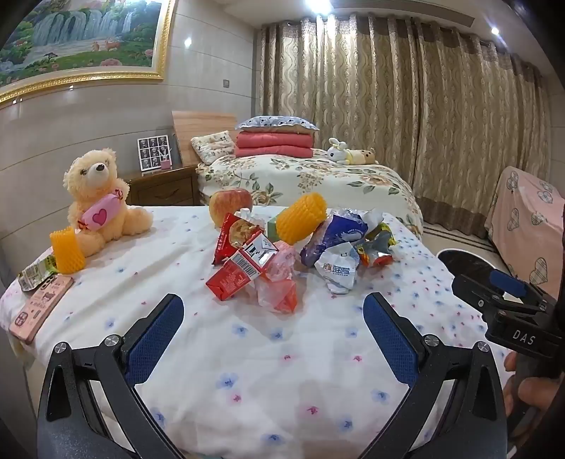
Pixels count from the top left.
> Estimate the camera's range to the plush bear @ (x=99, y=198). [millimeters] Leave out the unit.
329
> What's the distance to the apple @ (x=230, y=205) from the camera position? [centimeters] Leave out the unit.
41.1
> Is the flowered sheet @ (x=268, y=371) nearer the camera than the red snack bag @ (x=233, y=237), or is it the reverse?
flowered sheet
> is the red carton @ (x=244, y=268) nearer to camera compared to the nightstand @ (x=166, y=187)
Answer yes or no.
Yes
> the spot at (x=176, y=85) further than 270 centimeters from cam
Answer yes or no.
No
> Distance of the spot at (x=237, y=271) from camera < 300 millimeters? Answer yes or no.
Yes
